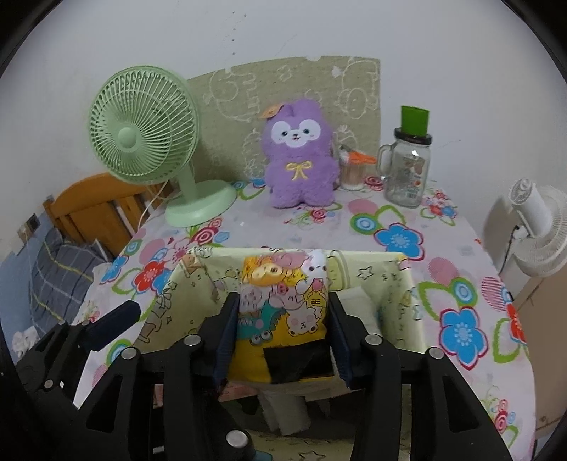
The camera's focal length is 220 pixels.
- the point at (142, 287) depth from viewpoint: 30 cm
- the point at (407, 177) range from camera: 33 cm
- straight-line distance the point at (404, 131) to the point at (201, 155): 47 cm
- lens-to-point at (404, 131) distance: 30 cm
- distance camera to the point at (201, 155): 51 cm
